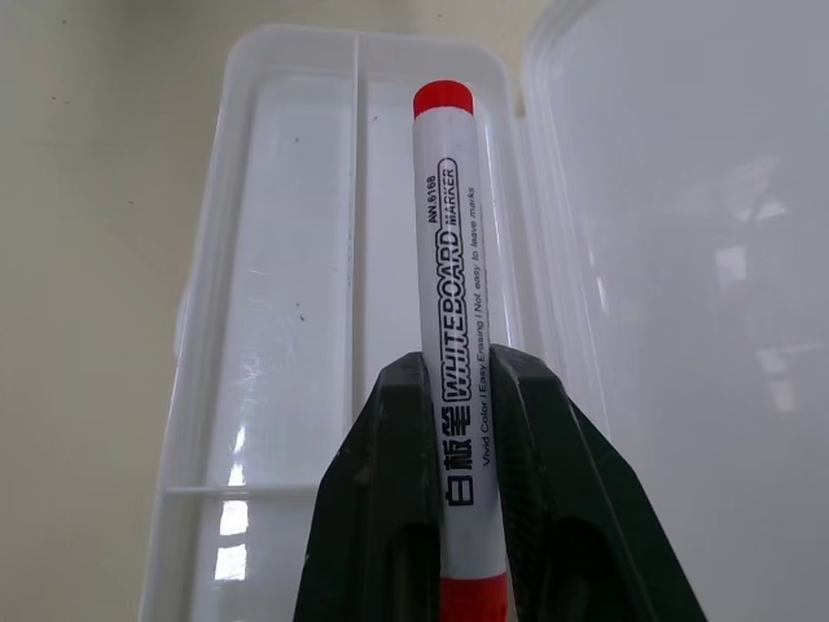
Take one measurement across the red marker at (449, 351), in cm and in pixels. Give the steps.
Real span ≈ 1.2 cm
Edges: (422, 354), (488, 349)
Span in the image = √((488 - 422)² + (354 - 349)²) = 66 px
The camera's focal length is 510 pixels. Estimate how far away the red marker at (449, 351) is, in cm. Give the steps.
Distance from the camera = focal length × real span / span in the image = 510 × 1.2 / 66 = 9.3 cm
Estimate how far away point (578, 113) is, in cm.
14.7
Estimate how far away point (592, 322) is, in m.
0.13
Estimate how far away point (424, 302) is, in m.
0.09
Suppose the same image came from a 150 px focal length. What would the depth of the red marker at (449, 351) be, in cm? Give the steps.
Distance from the camera = focal length × real span / span in the image = 150 × 1.2 / 66 = 2.7 cm
